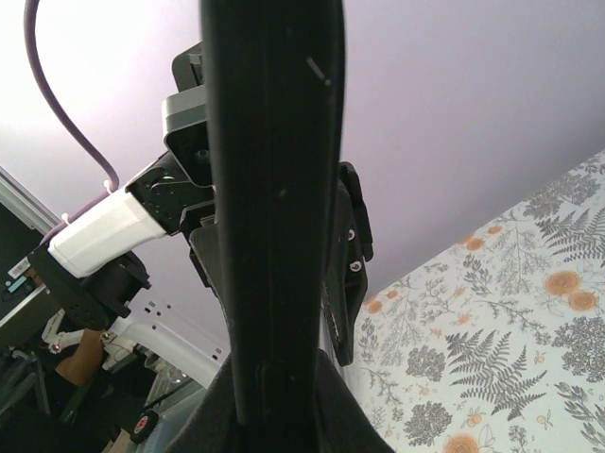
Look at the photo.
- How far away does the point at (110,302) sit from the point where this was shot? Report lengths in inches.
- It's 18.2 in away.
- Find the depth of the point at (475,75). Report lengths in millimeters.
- Roughly 683 mm.
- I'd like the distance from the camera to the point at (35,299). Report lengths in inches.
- 36.8 in or so.
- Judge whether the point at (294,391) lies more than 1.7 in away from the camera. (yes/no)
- yes
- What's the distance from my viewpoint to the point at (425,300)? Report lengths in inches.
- It's about 26.8 in away.
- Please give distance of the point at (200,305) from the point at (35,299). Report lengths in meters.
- Somewhere around 0.433 m.
